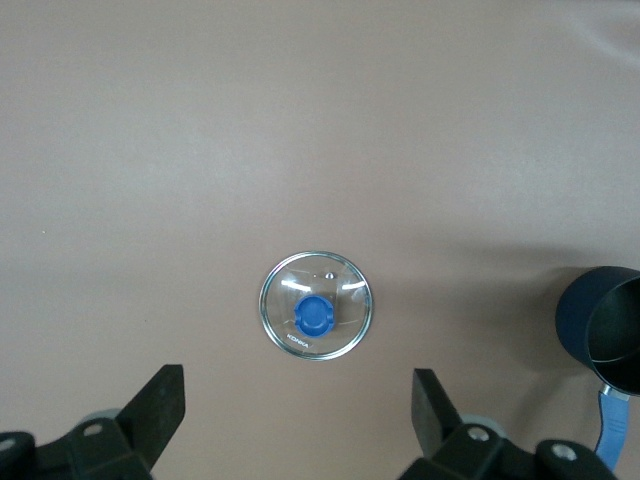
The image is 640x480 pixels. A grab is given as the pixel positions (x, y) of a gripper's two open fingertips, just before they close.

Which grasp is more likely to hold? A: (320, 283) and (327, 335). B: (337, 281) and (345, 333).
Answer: A

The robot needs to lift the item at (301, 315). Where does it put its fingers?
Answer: [[288, 306], [340, 314]]

